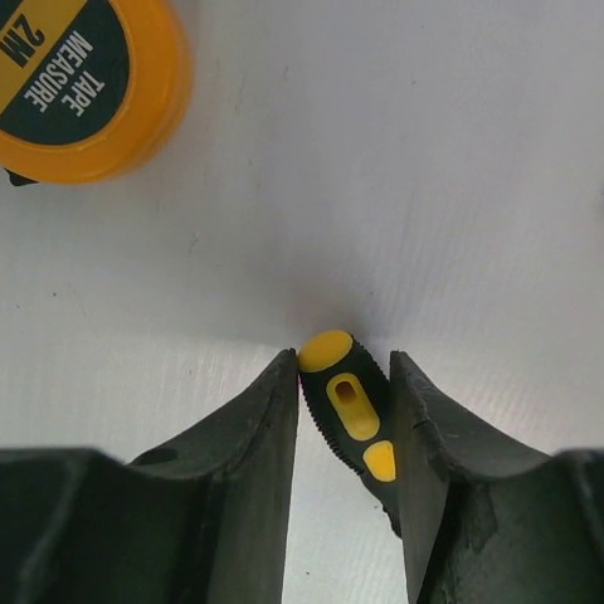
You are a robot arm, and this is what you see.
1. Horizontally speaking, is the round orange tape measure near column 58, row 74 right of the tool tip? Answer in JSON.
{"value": false}
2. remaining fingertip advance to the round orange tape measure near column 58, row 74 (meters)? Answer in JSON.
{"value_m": 0.031}
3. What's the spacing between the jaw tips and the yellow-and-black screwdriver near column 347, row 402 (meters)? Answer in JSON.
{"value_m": 0.012}
